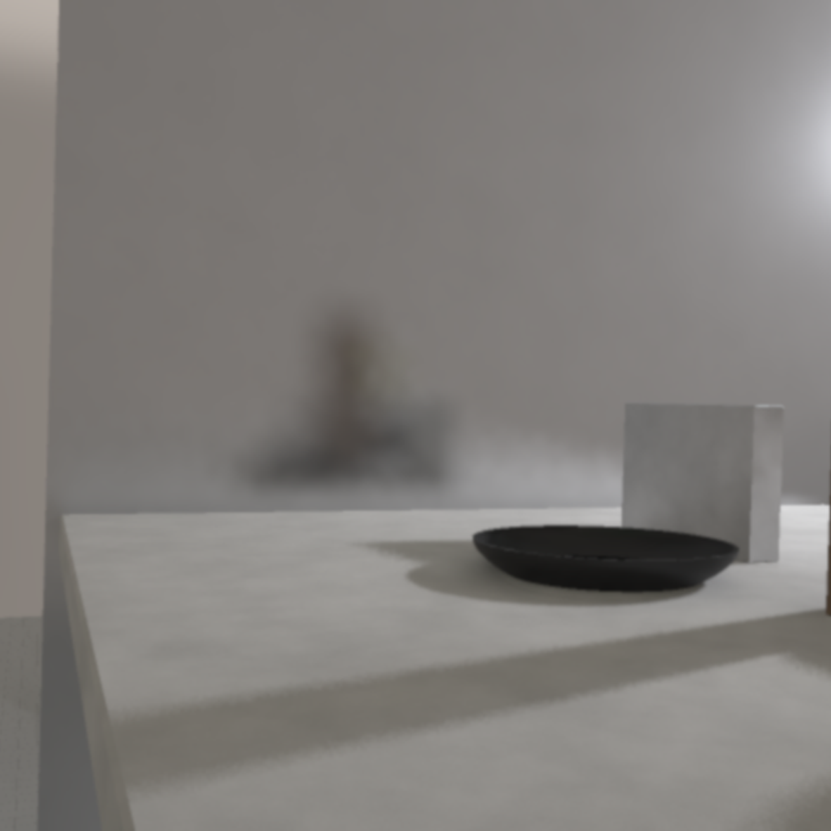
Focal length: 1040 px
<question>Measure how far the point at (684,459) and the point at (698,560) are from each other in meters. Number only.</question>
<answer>0.185</answer>
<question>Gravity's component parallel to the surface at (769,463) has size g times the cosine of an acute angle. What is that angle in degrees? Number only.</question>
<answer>0</answer>
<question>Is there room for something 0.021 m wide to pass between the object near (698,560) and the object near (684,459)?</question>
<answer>Yes.</answer>
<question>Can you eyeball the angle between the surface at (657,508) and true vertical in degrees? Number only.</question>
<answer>0</answer>
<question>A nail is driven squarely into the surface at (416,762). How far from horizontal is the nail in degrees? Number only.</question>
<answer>90</answer>
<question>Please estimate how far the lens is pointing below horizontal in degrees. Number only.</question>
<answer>1</answer>
